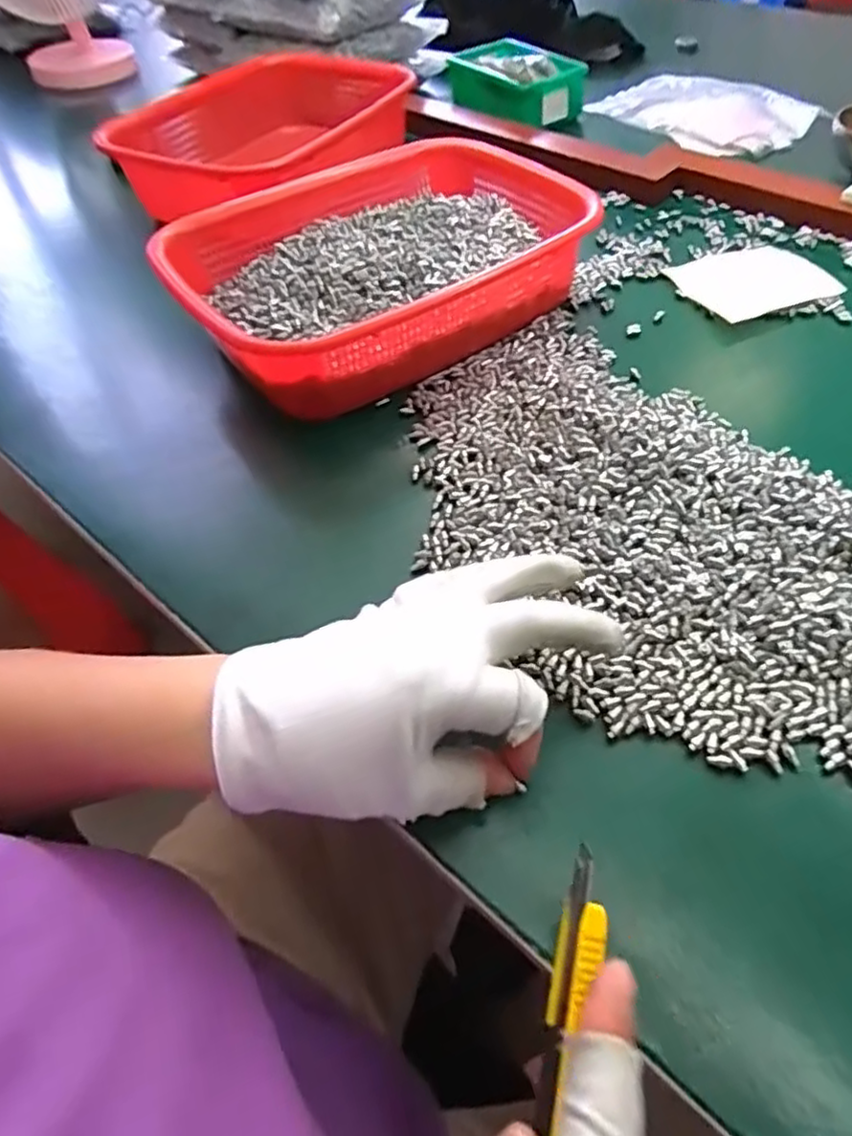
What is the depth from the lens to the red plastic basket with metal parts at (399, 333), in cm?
48.8
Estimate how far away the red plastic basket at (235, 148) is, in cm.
65.4
